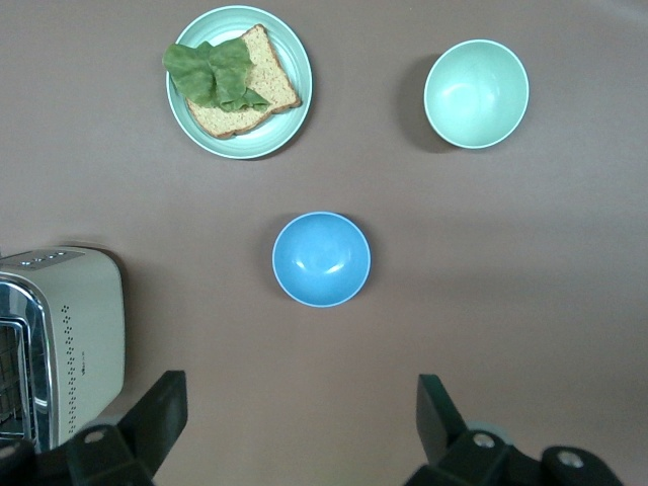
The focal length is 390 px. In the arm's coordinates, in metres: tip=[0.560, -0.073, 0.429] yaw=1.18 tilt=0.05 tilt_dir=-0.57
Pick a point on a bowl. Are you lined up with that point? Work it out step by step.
Bowl: pixel (320, 252)
Going straight down, the gripper lands at: (322, 251)
Offset right in the image ≈ -0.004 m
Offset up in the image ≈ -0.003 m
Image right, in the arm's axes = (cos(yaw), sin(yaw)) = (cos(1.18), sin(1.18)) = (0.381, 0.925)
Image up, in the arm's axes = (-sin(yaw), cos(yaw)) = (-0.925, 0.381)
Move = offset right × image right + offset up × image up = -0.004 × (0.381, 0.925) + (-0.003) × (-0.925, 0.381) = (0.001, -0.005) m
Goal = tip + move = (0.560, -0.073) + (0.001, -0.005) = (0.561, -0.078) m
Length of the move = √(0.001² + (-0.005)²) = 0.005 m
Lined up (within 0.02 m)? 0.005 < 0.02, so yes
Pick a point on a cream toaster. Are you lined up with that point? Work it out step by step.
Cream toaster: pixel (62, 294)
Going straight down, the gripper lands at: (322, 251)
Offset right in the image ≈ -0.307 m
Offset up in the image ≈ -0.026 m
Image right, in the arm's axes = (cos(yaw), sin(yaw)) = (cos(1.18), sin(1.18)) = (0.381, 0.925)
Image up, in the arm's axes = (-sin(yaw), cos(yaw)) = (-0.925, 0.381)
Move = offset right × image right + offset up × image up = -0.307 × (0.381, 0.925) + (-0.026) × (-0.925, 0.381) = (-0.093, -0.294) m
Goal = tip + move = (0.560, -0.073) + (-0.093, -0.294) = (0.467, -0.367) m
Length of the move = √((-0.093)² + (-0.294)²) = 0.308 m
Lined up (within 0.02 m)? 0.308 ≥ 0.02, so no
